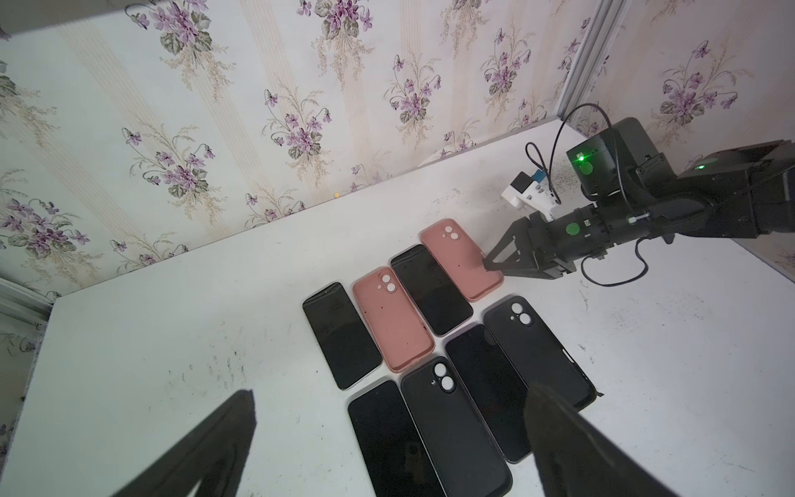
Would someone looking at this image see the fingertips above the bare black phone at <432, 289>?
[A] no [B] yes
[A]
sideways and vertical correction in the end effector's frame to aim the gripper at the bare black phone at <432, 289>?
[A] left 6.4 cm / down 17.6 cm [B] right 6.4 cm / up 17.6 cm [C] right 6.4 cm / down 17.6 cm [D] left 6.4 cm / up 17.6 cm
[C]
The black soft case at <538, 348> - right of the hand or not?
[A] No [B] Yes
[B]
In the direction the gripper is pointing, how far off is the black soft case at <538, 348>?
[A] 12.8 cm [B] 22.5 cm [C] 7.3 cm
[B]
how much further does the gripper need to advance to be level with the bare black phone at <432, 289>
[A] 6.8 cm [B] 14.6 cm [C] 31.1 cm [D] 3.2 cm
[C]
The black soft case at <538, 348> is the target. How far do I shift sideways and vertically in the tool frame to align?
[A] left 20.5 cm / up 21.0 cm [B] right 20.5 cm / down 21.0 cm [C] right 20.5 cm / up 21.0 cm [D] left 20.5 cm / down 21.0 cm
[B]
